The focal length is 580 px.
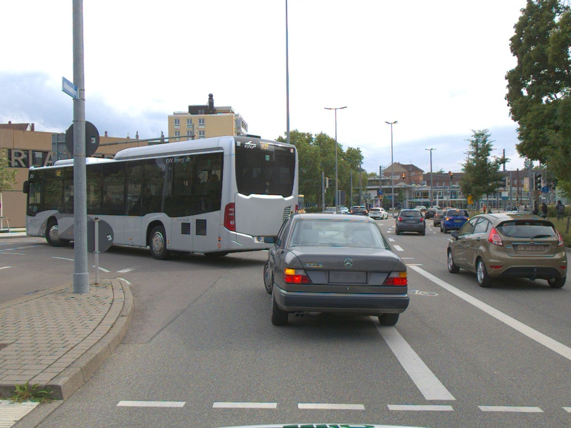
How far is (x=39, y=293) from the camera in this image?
10289 millimetres

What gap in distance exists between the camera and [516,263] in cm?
1072

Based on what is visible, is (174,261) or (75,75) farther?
(174,261)

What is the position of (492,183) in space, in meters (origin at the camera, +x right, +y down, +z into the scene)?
(15.17, -2.15, 41.84)

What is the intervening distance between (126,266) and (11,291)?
426 centimetres

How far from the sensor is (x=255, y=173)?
47.9 feet

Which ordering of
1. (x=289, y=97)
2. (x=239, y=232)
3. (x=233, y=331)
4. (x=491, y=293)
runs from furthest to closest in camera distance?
1. (x=289, y=97)
2. (x=239, y=232)
3. (x=491, y=293)
4. (x=233, y=331)

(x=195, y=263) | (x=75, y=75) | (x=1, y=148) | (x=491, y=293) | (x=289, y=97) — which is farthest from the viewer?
(x=1, y=148)

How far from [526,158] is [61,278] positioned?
34133mm

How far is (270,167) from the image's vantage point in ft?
49.1

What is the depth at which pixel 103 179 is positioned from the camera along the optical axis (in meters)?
19.7

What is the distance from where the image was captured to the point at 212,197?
14.6 m

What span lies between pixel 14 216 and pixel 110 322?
4389 cm

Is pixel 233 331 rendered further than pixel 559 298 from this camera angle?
No

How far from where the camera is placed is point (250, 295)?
33.3 ft

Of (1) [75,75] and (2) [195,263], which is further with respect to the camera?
(2) [195,263]

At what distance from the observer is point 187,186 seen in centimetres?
1625

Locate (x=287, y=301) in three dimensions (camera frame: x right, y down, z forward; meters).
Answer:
(0.03, 0.95, 6.55)

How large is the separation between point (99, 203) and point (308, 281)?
48.1ft

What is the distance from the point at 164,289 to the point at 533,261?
6876 millimetres

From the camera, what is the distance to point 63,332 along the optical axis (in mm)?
6377

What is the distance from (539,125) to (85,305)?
35.2 metres

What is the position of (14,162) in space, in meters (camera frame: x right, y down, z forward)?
(-21.63, -3.96, 46.49)
